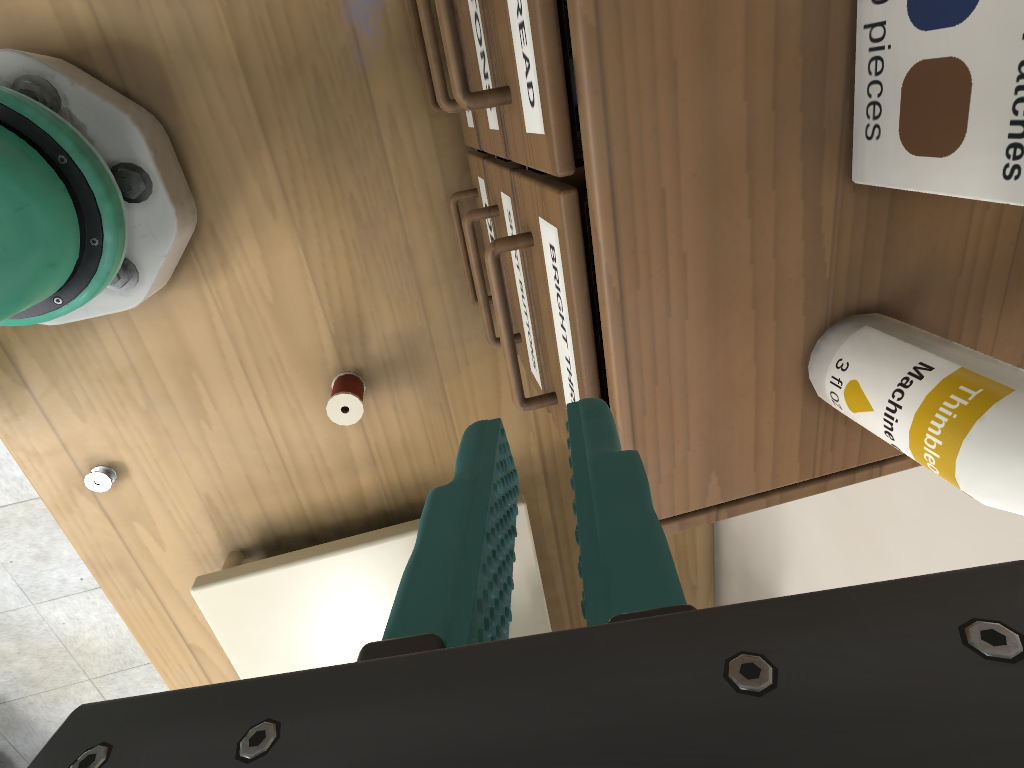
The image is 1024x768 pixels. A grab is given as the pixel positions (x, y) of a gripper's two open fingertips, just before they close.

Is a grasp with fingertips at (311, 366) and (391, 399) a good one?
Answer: Yes

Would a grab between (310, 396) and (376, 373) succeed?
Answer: Yes

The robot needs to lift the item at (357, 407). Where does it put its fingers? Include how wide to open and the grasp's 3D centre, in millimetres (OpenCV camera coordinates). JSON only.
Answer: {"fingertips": [[317, 389], [377, 397]], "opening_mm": 51, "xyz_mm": [-144, 8, 499]}

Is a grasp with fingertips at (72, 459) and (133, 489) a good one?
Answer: Yes

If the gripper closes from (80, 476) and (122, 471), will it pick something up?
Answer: Yes

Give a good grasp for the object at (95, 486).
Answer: [[79, 463], [125, 487]]

